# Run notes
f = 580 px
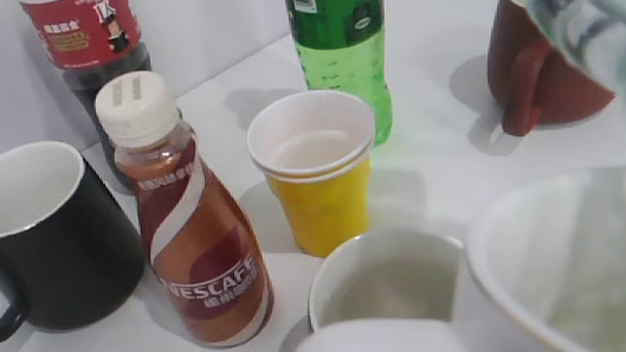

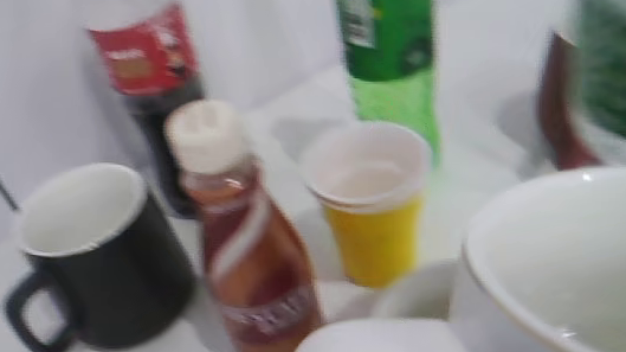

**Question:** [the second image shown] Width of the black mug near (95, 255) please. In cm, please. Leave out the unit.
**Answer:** 10.5

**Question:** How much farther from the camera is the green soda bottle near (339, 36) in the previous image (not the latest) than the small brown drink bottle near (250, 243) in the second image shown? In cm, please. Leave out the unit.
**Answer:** 7.5

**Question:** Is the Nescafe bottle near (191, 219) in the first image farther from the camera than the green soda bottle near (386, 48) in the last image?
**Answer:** no

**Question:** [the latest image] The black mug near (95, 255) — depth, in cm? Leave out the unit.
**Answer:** 32.4

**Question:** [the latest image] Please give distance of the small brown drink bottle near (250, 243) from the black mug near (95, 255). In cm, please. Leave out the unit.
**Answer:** 10.1

